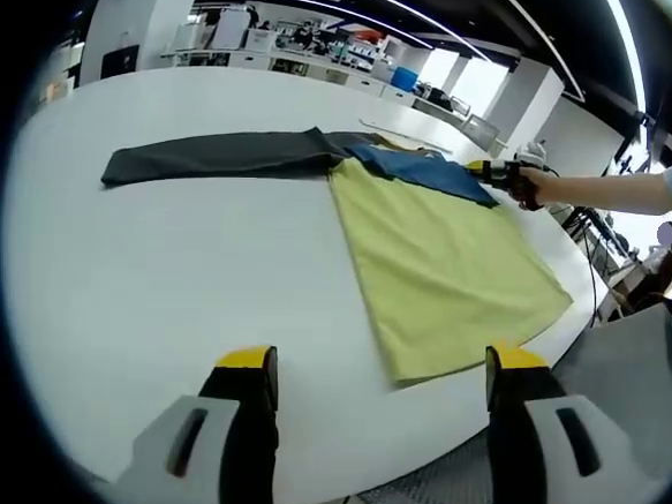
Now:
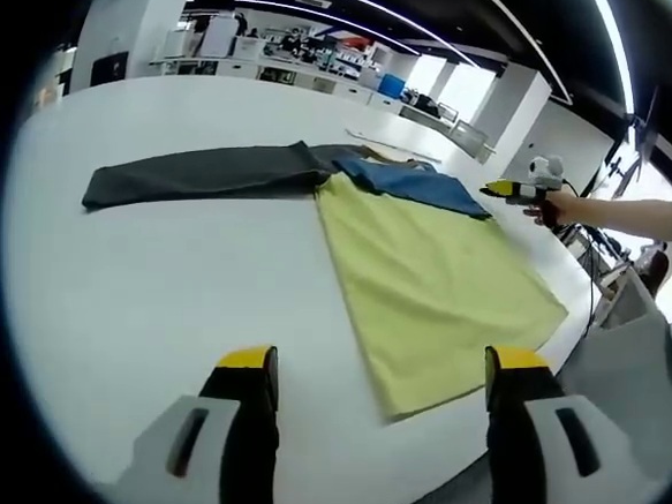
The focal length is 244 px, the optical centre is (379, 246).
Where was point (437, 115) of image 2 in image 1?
[449, 109]
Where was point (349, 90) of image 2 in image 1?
[362, 82]
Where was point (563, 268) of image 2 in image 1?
[569, 260]
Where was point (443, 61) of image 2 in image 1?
[455, 55]
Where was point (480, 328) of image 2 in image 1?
[486, 306]
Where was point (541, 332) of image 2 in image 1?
[546, 318]
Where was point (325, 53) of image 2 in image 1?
[337, 46]
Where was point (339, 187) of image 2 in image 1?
[351, 170]
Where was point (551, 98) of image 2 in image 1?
[564, 95]
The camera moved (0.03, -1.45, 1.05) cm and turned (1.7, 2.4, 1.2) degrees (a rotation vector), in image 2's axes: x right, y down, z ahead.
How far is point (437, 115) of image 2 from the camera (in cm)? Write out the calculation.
Match in image 1: (449, 109)
Lens distortion: too large to triangulate
Depth by eye: about 264.0 cm
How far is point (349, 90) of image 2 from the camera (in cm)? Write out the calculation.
Match in image 1: (362, 82)
Lens distortion: too large to triangulate
Depth by eye: about 200.8 cm
